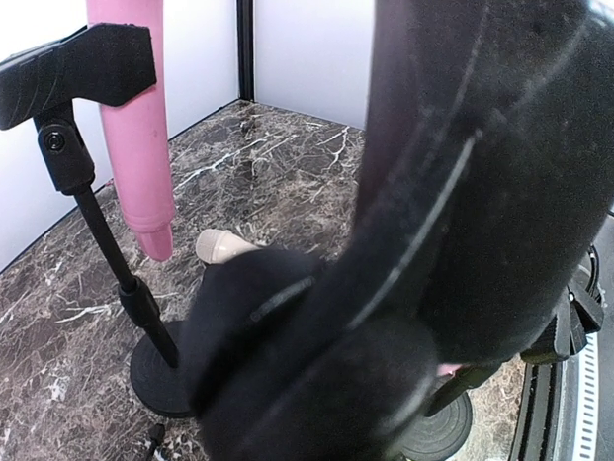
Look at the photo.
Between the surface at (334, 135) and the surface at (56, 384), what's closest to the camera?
surface at (56, 384)
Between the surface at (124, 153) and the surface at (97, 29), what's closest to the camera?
surface at (97, 29)
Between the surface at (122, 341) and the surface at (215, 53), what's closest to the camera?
surface at (122, 341)
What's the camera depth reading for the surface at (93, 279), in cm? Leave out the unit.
38.9
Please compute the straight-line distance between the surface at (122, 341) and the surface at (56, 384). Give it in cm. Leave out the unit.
9.8
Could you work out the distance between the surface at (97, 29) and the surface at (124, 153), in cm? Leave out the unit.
6.1
